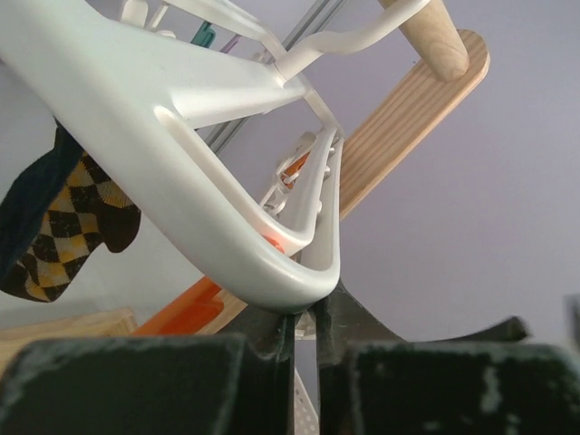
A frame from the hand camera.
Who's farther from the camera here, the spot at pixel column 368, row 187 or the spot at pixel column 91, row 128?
I think the spot at pixel column 368, row 187.
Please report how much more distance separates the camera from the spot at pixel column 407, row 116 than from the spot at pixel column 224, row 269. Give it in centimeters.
About 22.3 centimetres.
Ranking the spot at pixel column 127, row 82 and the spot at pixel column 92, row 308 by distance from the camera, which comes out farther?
It's the spot at pixel column 92, row 308.
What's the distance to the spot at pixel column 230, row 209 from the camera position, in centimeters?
I'd estimate 9.1 centimetres.
